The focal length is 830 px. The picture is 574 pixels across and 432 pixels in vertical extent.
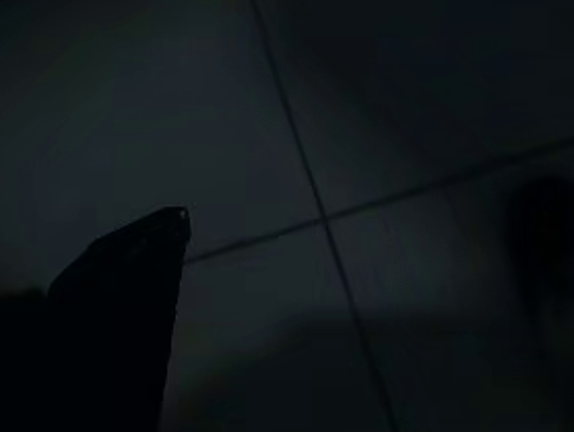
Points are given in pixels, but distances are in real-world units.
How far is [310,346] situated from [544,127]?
250 mm

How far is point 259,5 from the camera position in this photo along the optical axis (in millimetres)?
635

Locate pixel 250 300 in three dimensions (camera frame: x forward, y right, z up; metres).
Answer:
(0.675, -0.027, -0.067)

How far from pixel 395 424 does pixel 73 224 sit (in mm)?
310

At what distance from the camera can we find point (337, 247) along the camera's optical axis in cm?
65.0

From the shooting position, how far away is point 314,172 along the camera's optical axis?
0.645 metres

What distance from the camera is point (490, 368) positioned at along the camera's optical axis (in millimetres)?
636

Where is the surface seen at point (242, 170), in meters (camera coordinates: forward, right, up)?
(0.662, -0.034, 0.036)

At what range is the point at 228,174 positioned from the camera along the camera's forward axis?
2.182ft

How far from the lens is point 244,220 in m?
0.667

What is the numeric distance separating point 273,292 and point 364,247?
0.271 ft

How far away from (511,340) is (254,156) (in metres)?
0.244

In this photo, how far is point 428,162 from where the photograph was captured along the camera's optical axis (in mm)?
620

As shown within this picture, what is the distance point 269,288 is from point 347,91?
0.551 ft

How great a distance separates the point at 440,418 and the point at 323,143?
0.233 meters

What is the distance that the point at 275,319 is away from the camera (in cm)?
67.2

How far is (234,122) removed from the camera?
25.88 inches

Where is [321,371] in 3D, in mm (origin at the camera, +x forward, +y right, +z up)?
(670, 28, -122)
